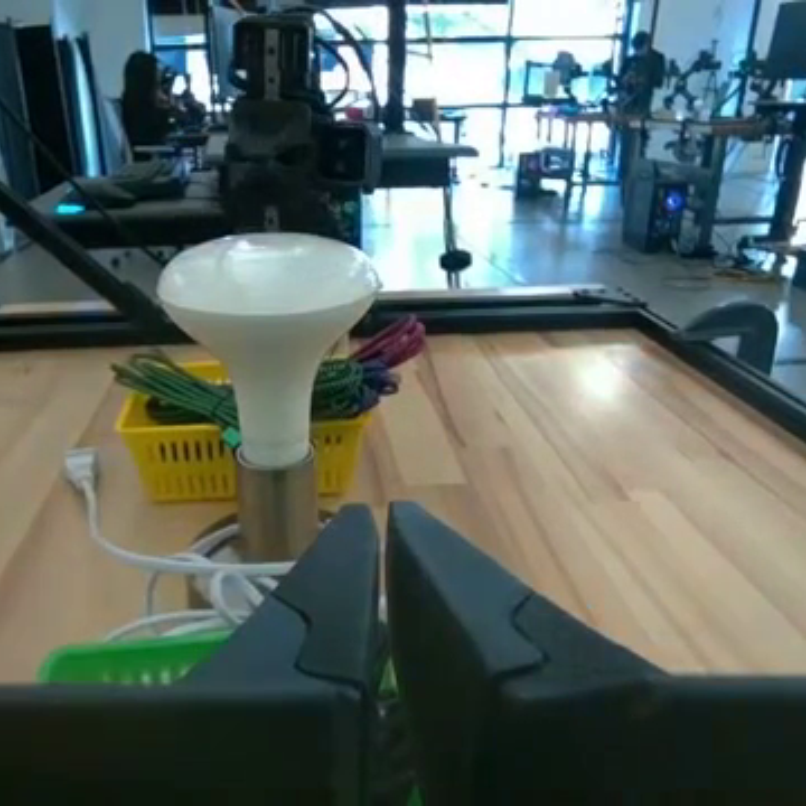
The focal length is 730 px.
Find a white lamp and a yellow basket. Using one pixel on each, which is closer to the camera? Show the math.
White lamp: at (265, 292), depth ≈ 28.3 cm
Yellow basket: at (180, 451), depth ≈ 43.0 cm
Comparison: 28.3 < 43.0
Closer: white lamp
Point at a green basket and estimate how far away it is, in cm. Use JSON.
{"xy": [151, 661], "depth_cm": 25.0}
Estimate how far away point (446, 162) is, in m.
1.265
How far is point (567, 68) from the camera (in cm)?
427.1
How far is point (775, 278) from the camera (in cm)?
430.1
